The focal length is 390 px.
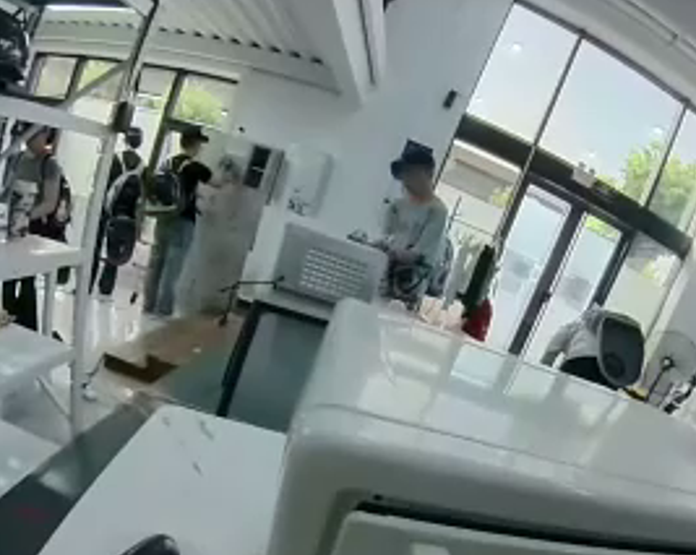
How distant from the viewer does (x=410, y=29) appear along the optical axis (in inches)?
173.25

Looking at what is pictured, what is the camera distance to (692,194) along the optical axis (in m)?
4.114

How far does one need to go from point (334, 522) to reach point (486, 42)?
17.402ft

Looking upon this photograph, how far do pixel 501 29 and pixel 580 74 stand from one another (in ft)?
3.607

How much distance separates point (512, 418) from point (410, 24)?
17.101ft

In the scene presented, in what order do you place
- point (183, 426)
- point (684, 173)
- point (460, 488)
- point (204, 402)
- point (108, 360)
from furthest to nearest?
point (684, 173)
point (108, 360)
point (204, 402)
point (183, 426)
point (460, 488)

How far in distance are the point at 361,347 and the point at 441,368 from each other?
0.047 m

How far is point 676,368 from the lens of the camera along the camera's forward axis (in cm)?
382.0

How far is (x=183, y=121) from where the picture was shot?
5.056m

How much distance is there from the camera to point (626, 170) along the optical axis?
14.099ft

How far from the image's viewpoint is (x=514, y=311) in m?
4.642

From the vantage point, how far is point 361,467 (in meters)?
0.119

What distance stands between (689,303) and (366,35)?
4.795 meters

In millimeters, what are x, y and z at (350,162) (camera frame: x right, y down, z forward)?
(7, -1289, 4575)

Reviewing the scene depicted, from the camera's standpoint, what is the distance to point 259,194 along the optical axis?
431.3 cm

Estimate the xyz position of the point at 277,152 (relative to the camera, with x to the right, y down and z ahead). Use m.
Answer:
(-0.750, -1.316, 4.317)

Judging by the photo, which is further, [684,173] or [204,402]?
[684,173]

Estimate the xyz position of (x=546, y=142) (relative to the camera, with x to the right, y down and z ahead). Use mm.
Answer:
(2288, -1761, 4443)

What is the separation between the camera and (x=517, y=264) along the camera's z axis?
15.119 feet

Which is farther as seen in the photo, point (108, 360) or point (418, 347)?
point (108, 360)

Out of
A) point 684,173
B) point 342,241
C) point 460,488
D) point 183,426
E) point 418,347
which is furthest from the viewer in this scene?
point 684,173

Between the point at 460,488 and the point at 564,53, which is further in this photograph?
the point at 564,53

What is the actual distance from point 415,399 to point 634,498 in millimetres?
112
